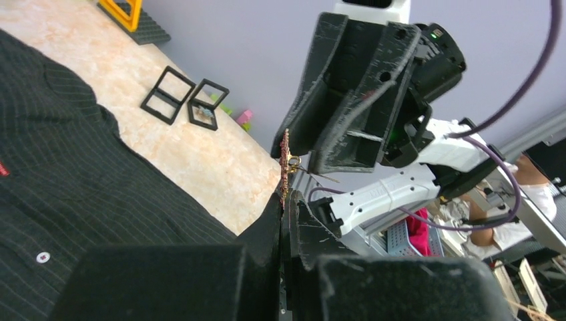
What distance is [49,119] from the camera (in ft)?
1.250

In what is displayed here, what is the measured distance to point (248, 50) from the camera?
769mm

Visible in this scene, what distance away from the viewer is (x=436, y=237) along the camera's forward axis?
3.499 ft

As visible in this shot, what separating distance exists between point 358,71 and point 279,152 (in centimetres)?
9.1

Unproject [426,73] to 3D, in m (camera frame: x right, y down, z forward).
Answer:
(0.128, -0.080, 0.264)

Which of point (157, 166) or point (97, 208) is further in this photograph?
point (157, 166)

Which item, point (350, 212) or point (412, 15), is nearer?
point (350, 212)

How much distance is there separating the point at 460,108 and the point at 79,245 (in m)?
0.785

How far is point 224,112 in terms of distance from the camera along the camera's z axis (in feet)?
2.552

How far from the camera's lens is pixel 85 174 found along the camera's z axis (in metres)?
0.401

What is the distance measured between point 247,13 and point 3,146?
58.0 cm

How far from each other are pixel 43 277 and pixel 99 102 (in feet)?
1.039

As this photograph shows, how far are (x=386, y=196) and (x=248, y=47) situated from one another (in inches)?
20.54

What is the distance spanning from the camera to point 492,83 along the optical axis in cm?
65.0

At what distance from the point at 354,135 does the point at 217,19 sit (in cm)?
71.0

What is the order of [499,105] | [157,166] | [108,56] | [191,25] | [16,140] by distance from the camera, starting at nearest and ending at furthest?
[16,140]
[157,166]
[108,56]
[499,105]
[191,25]

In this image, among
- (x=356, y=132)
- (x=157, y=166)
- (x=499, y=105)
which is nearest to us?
(x=356, y=132)

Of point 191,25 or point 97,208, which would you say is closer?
point 97,208

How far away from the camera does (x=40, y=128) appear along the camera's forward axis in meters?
0.373

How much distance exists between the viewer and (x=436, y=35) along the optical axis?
26.0cm

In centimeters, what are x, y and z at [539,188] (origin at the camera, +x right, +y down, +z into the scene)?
(73.1, 8.3, 82.8)

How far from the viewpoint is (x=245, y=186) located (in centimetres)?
65.4

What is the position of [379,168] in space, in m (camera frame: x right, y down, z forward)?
(0.262, 0.024, 0.825)
